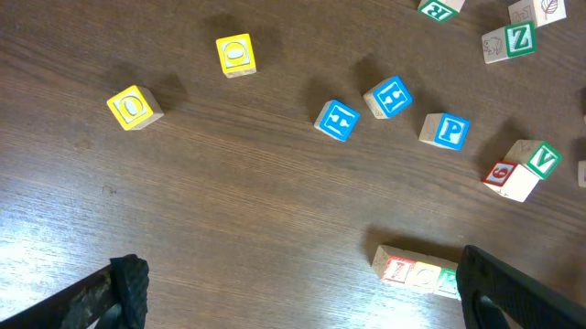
| required lateral move for the yellow-faced wooden block at (422, 278) | Right |
| range to the pale square-edged wooden cube at (511, 179) from gripper tips | 12.1 in |
| vertical aim offset for the yellow-faced wooden block at (422, 278), gripper frame | Down: 6.8 in |
| forward TCP travel left to the yellow-faced wooden block at (422, 278) | 6.2 in |
